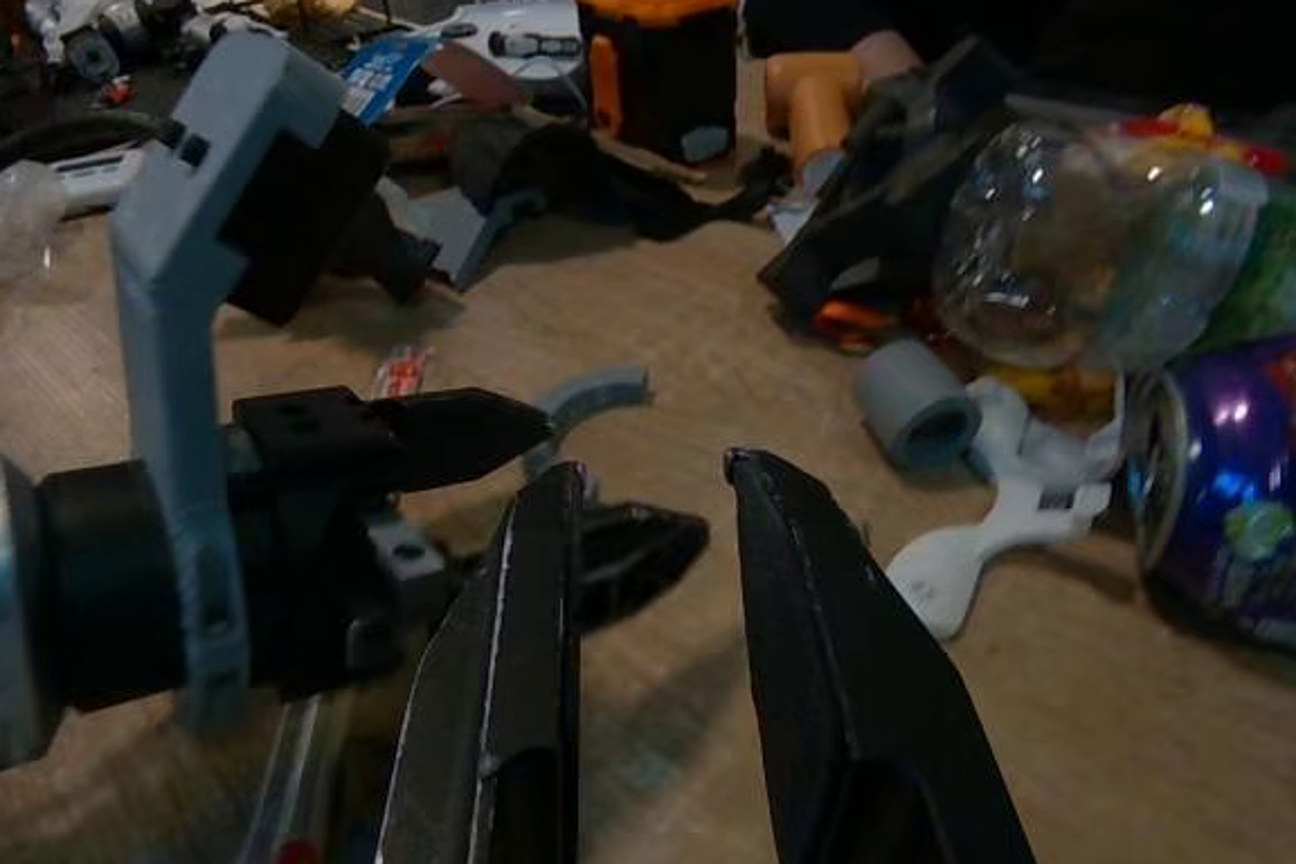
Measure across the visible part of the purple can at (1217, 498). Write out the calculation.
True size ≈ 6.6 cm
Opposite edges: (1217, 354), (1217, 624)
Size in the image = 624 - 354 = 270 px
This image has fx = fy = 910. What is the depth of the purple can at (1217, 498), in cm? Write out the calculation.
Depth = focal length × true size / size in the image = 910 × 6.6 / 270 = 22.2 cm
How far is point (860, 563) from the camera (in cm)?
8.0
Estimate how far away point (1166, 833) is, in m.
0.185
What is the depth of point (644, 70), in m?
0.442
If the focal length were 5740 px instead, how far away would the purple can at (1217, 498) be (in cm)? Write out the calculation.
Depth = focal length × true size / size in the image = 5740 × 6.6 / 270 = 140.3 cm
